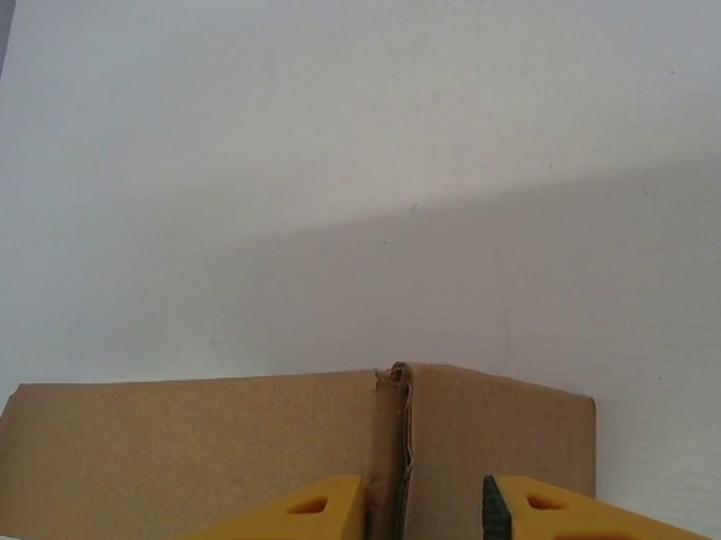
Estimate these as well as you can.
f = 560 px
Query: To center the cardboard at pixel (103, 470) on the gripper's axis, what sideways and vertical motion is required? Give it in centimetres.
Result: The alignment correction needed for the cardboard at pixel (103, 470) in the tool frame is 8.1 cm to the left and 2.4 cm down.
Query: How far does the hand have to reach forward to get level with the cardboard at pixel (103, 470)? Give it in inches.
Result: The forward distance from the fingertips along the tool axis to the cardboard at pixel (103, 470) is 1.3 in.
